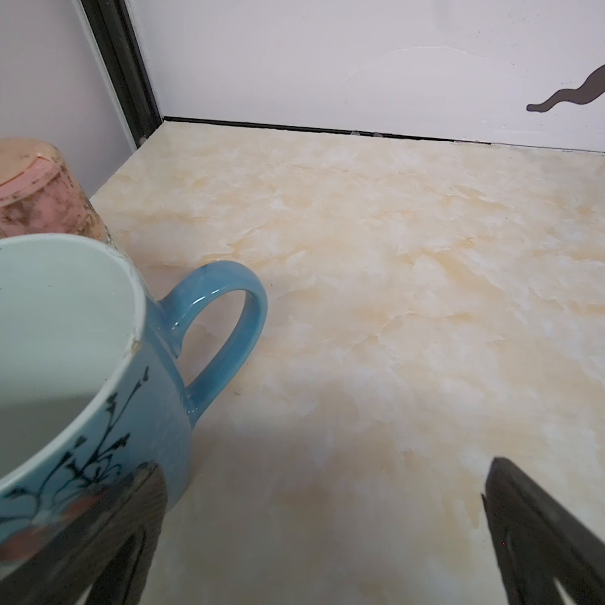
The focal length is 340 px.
### If you had to nudge the pink-capped jar near column 0, row 194 out of the gripper's reach, which direction, left or right, in the camera frame would you nudge it?
left

### Hit the pink-capped jar near column 0, row 194 sideways toward the farthest side edge of the frame. Which way is that, right or left?
right

